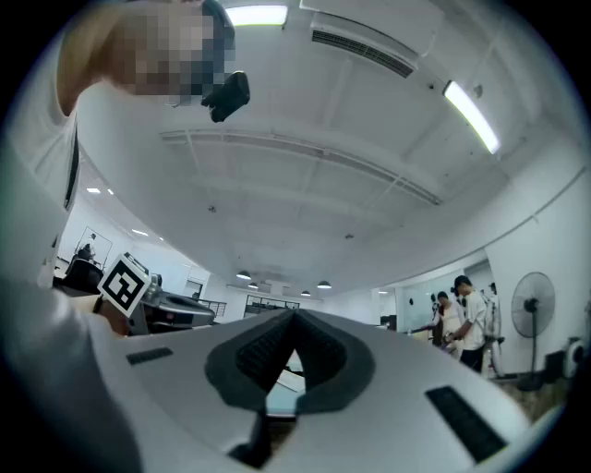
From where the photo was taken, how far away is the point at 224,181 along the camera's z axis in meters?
2.79

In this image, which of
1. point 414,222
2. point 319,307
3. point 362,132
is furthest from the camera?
point 319,307

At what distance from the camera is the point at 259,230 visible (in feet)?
14.35

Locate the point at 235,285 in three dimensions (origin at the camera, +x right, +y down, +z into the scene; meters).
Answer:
(-3.629, 2.716, 7.564)

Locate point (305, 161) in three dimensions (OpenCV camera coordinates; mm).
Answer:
(143, -1375, 2258)

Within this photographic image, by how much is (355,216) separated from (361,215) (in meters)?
0.16

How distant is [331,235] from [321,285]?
2046 millimetres

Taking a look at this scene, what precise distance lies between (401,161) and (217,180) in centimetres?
363.6

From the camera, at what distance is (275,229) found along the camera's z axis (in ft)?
13.95

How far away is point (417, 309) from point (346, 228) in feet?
13.31

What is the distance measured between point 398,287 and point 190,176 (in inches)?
300.26

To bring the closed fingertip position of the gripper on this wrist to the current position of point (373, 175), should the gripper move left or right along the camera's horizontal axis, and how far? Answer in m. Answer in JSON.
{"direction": "right", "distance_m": 1.292}

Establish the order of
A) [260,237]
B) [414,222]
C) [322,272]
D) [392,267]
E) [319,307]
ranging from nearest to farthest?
[414,222], [392,267], [260,237], [322,272], [319,307]

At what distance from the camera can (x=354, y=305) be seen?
5261mm

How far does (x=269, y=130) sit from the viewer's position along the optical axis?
163.9 centimetres

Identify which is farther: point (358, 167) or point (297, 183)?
point (297, 183)

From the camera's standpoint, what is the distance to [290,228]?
411.7cm

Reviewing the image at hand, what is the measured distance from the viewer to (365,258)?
466.6 centimetres

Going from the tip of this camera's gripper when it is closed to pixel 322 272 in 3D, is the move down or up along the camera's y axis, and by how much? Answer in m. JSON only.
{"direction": "down", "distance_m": 1.538}

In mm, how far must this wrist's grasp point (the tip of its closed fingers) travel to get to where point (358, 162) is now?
2326

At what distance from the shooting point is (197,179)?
272.4 centimetres

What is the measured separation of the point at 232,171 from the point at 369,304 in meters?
5.73

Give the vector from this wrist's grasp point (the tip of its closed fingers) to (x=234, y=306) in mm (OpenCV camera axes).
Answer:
(-3546, 3714, 6957)

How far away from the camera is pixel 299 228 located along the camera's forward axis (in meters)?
4.07

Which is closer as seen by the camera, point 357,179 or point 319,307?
point 357,179

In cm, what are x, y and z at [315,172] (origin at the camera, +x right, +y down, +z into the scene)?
(34.2, -125.9, 245.1)

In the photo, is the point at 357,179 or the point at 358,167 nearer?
the point at 358,167
